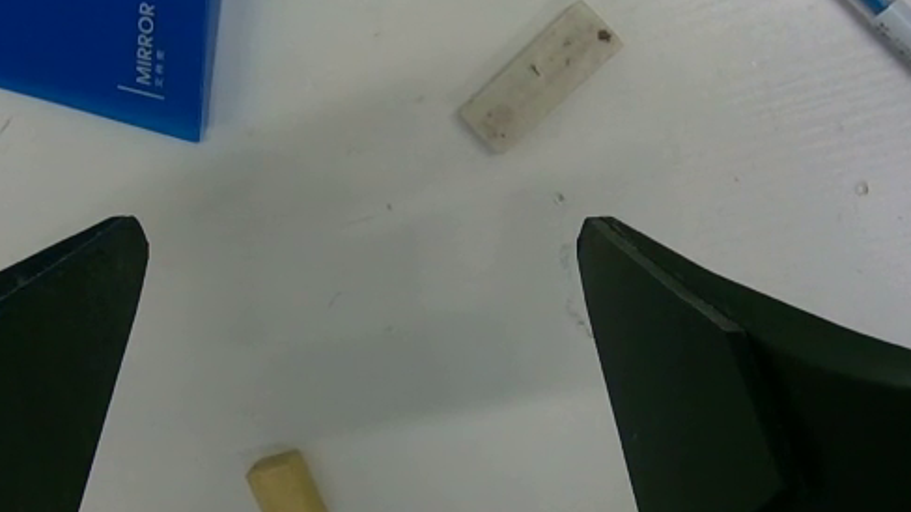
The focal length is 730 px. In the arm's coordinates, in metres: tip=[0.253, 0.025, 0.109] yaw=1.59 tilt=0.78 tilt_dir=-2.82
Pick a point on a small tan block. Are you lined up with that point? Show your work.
Small tan block: pixel (294, 507)
Going straight down, the gripper lands at: (462, 152)
Error right in the image ~ -0.066 m
Error up in the image ~ -0.145 m
Image right, in the arm's axes = (cos(yaw), sin(yaw)) = (cos(1.59), sin(1.59)) = (-0.019, 1.000)
Image up, in the arm's axes = (-sin(yaw), cos(yaw)) = (-1.000, -0.019)
Move = error right * image right + error up * image up = -0.066 * (-0.019, 1.000) + (-0.145) * (-1.000, -0.019) = (0.146, -0.063) m
New position = tip + move = (0.253, 0.025) + (0.146, -0.063) = (0.399, -0.038) m
Distance to move = sqrt(0.146**2 + (-0.063)**2) = 0.159 m
Lined up (within 0.02 m)? 0.159 >= 0.02, so no
